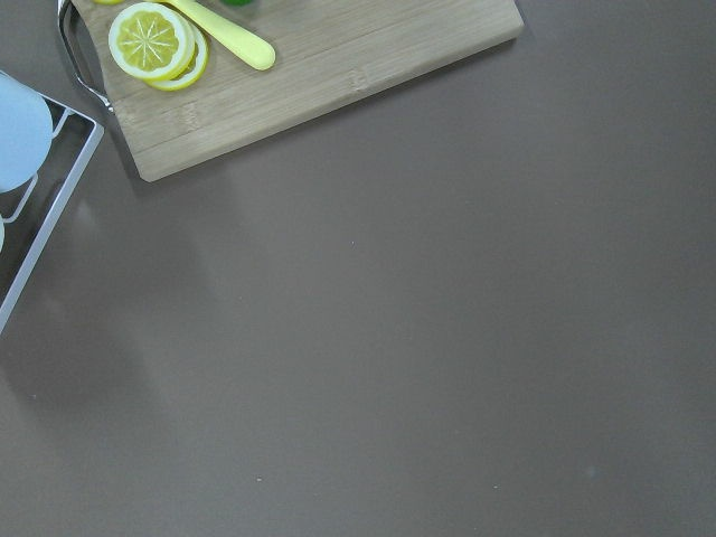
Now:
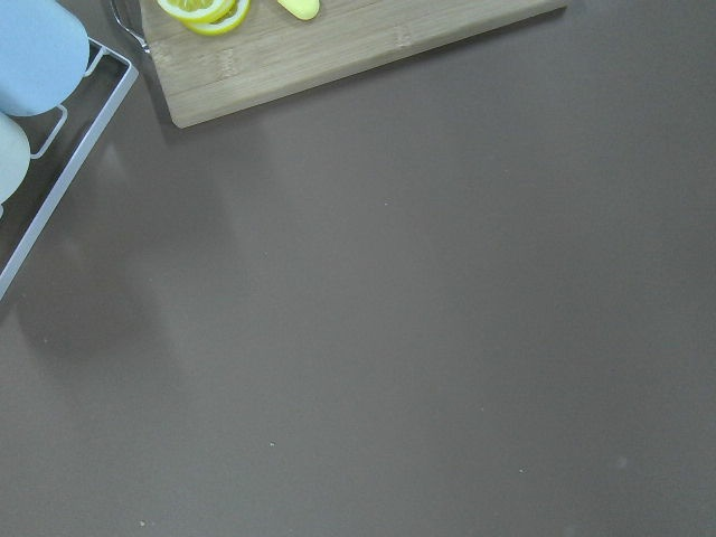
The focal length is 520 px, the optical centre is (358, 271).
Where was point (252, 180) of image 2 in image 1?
[222, 228]
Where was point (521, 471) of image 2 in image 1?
[496, 487]
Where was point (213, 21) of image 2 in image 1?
[173, 78]
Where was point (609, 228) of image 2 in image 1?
[567, 251]
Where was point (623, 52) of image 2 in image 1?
[573, 78]
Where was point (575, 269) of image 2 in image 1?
[537, 292]
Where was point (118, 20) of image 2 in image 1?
[80, 80]
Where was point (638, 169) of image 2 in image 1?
[592, 192]
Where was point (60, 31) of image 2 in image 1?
[23, 114]
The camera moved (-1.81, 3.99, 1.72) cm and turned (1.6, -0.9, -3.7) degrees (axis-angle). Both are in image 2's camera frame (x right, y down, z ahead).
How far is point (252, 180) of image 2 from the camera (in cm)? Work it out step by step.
Same point in image 1: (222, 228)
Lens distortion: small
With the camera's turn undone = (222, 228) rotated by (-1.6, 0.9, 3.7) degrees = (234, 234)
Disparity in y = 234 − 180 = 54 px
Pixels from centre = 234 − 271 = -37 px
Depth = (focal length × move down − pixels from centre × move ahead) ÷ disparity = (520 × 3.99 − (-37) × 1.72) ÷ 54 = (2074.8 − (-63.64)) ÷ 54 = 2138.44 ÷ 54 = 39.6 cm
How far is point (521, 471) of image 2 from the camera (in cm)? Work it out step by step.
Same point in image 1: (496, 487)
Lens distortion: small
With the camera's turn undone = (496, 487) rotated by (-1.6, 0.9, 3.7) degrees = (492, 514)
Disparity in y = 514 − 471 = 43 px
Pixels from centre = 514 − 271 = 243 px
Depth = (focal length × move down − pixels from centre × move ahead) ÷ disparity = (520 × 3.99 − 243 × 1.72) ÷ 43 = (2074.8 − 417.96) ÷ 43 = 1656.84 ÷ 43 = 38.5 cm
